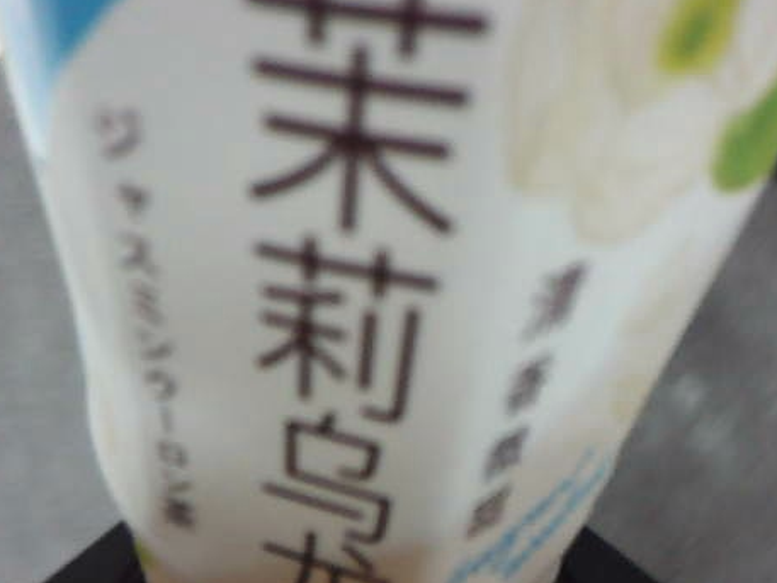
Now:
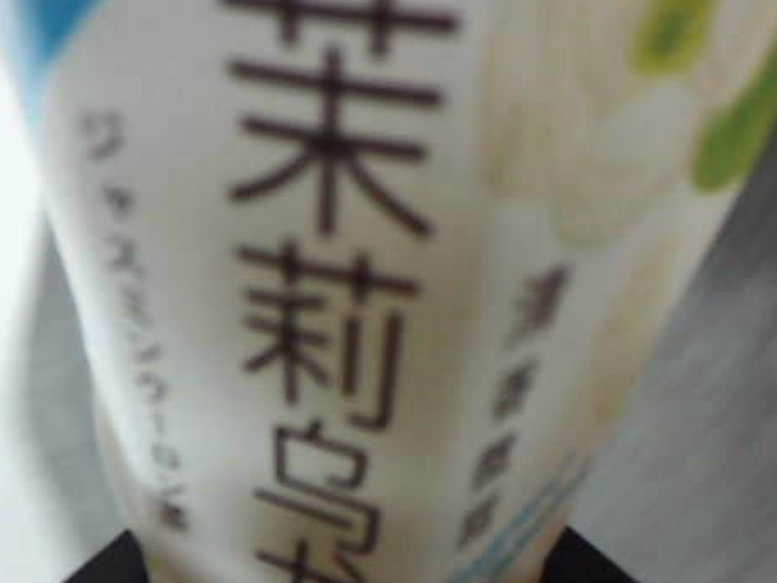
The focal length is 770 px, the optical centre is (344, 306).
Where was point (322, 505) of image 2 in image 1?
moved
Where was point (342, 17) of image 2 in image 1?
moved
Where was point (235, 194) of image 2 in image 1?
moved
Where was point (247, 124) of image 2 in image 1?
moved
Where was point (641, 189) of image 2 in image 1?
moved
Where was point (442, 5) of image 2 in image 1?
moved
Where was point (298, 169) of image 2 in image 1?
moved
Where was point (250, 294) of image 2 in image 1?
moved
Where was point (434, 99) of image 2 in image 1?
moved
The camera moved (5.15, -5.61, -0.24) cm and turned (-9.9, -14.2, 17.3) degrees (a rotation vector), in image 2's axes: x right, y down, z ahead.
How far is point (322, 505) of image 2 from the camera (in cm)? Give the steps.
In image 1: it moved, so can't triangulate
Depth ≈ 6.4 cm
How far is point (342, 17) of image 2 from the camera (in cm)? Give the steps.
In image 1: it moved, so can't triangulate
Depth ≈ 4.2 cm
